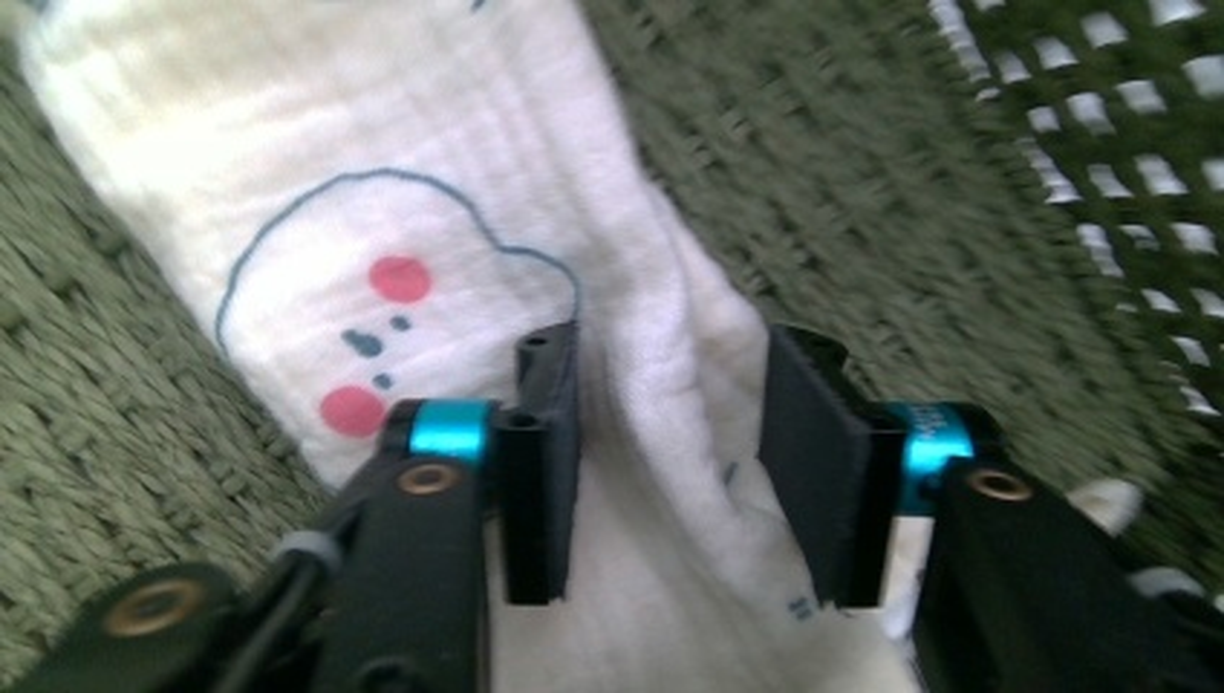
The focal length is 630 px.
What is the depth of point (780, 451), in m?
0.09
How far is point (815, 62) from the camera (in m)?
0.12
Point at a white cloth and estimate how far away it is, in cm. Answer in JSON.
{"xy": [359, 160], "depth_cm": 11.0}
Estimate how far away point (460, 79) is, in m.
0.11
